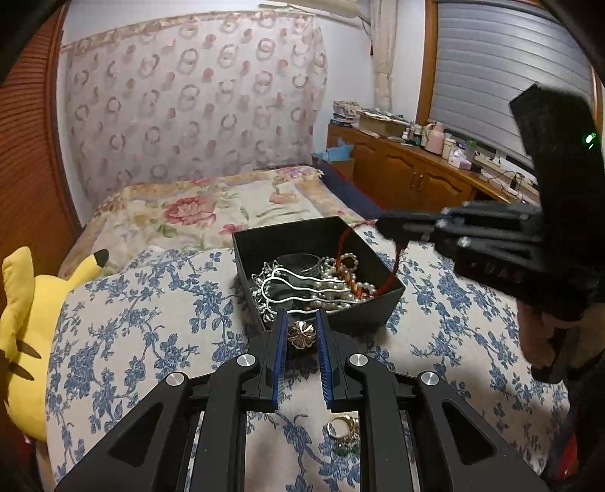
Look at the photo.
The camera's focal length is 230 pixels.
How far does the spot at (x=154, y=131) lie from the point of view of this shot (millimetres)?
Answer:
1377 millimeters
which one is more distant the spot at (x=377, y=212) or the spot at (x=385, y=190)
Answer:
the spot at (x=385, y=190)
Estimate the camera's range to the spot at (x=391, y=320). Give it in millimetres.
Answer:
230 millimeters
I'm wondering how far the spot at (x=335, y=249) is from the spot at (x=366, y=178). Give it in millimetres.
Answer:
1681 millimeters
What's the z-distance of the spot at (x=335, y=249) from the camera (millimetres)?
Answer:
287 millimeters
